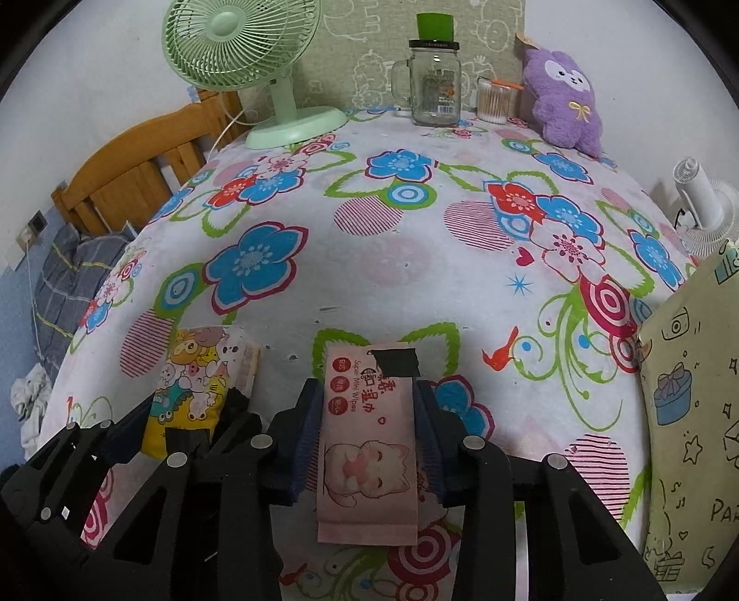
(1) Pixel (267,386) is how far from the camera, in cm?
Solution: 13.7cm
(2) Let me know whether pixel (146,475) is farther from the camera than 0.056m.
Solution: Yes
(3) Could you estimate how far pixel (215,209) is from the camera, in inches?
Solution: 10.1in
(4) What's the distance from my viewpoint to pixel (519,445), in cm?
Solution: 10.6cm
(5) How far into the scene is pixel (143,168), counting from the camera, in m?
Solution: 0.495m
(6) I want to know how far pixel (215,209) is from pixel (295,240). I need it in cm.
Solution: 13.4cm
